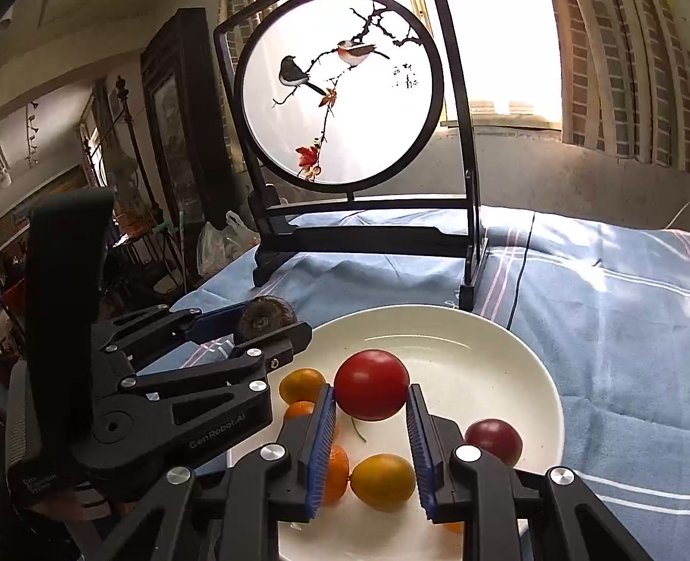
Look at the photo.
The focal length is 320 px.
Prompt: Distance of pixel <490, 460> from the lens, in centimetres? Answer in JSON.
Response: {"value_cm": 6.6}

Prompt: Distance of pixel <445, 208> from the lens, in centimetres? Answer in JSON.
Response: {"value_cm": 36.7}

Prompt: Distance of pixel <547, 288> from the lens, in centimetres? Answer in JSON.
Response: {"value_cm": 33.0}

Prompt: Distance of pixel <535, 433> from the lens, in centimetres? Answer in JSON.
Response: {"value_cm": 17.1}

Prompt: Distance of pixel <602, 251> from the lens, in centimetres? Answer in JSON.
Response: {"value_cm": 36.4}

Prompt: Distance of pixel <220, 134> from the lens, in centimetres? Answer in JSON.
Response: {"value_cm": 141.7}

